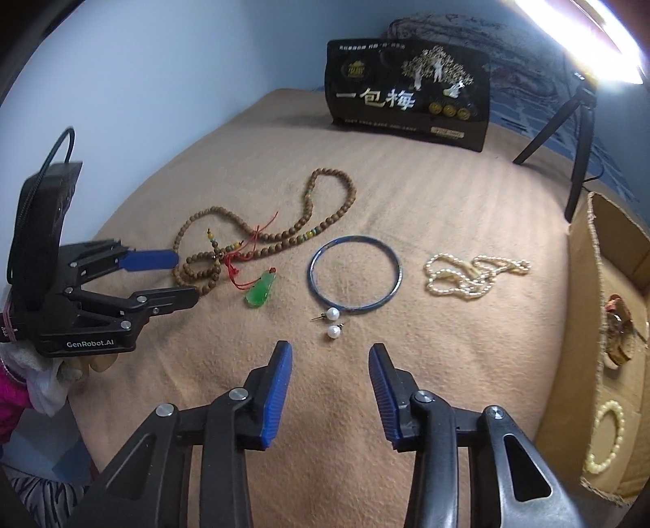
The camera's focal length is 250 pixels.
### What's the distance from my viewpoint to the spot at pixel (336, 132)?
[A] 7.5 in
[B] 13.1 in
B

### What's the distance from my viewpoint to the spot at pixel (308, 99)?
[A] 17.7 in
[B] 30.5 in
A

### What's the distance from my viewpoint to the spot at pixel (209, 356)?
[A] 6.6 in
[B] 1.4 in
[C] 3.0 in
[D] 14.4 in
A

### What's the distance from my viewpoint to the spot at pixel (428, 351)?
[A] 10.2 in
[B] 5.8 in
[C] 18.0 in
B

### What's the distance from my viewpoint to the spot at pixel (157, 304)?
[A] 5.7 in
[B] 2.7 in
A

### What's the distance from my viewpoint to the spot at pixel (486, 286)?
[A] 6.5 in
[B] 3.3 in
A

